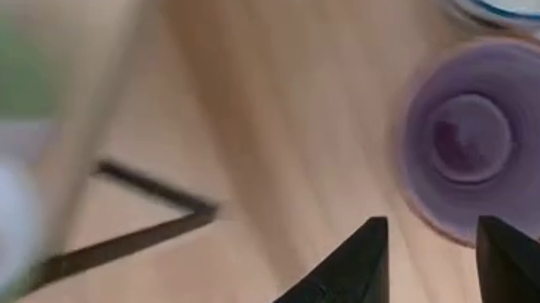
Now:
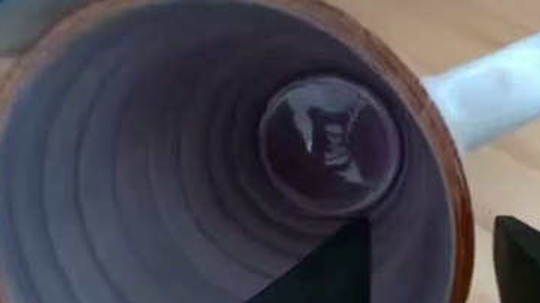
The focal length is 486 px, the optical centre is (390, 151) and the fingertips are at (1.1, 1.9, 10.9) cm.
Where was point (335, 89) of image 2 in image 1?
[487, 111]
